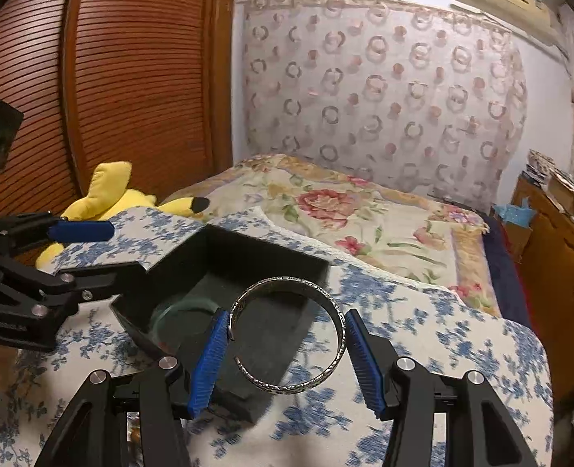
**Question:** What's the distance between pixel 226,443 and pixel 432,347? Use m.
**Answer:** approx. 0.191 metres

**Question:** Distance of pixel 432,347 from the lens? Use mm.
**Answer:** approx. 185 millimetres

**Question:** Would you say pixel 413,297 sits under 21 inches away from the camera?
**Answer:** yes

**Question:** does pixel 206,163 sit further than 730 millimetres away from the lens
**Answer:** yes

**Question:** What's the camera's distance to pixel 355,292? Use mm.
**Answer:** approx. 246 millimetres

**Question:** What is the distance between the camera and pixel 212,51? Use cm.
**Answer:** approx. 96.5 centimetres

